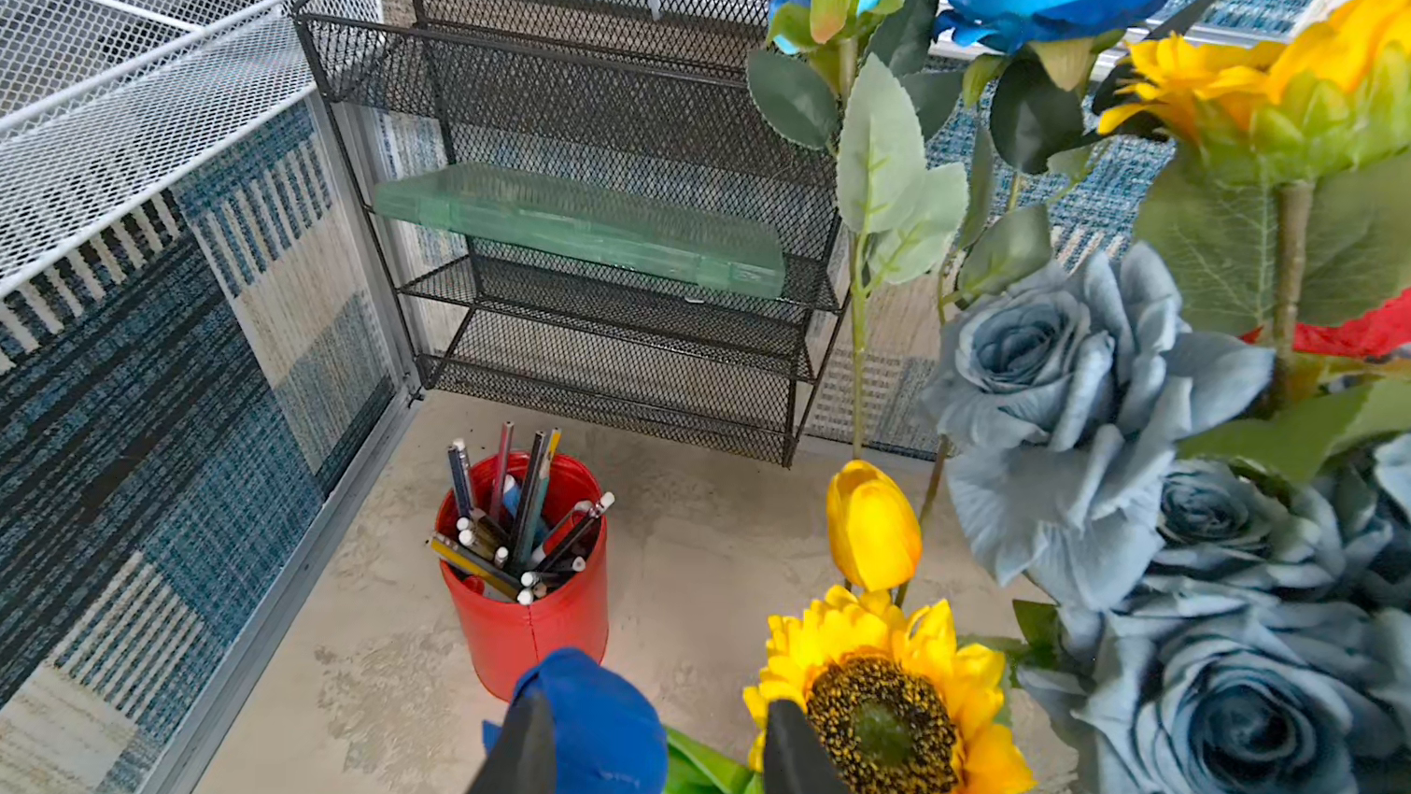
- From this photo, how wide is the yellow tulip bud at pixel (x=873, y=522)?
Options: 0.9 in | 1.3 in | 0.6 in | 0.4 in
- 1.3 in
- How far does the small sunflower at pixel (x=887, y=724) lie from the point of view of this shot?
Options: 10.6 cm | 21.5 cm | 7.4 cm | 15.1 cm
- 21.5 cm
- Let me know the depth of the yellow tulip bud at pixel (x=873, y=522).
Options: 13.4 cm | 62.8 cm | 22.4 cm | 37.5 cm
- 22.4 cm
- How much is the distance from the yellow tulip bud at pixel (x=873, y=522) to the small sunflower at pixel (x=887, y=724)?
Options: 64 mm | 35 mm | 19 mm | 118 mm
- 64 mm
